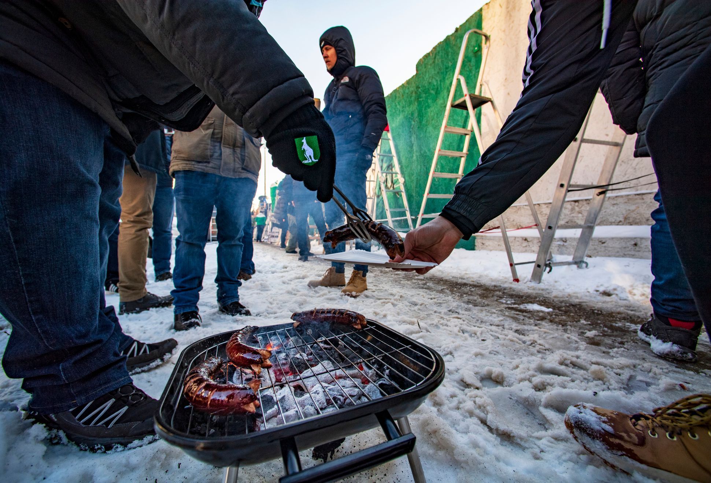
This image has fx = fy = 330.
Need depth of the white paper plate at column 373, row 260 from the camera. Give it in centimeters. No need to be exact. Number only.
68

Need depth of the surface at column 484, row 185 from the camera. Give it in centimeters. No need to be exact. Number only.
65

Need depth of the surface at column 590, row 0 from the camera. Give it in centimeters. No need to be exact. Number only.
60

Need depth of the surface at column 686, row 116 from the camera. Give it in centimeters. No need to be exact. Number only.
42

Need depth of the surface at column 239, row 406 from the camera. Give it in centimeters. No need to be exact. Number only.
45

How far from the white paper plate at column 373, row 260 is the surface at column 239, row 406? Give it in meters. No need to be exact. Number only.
0.35

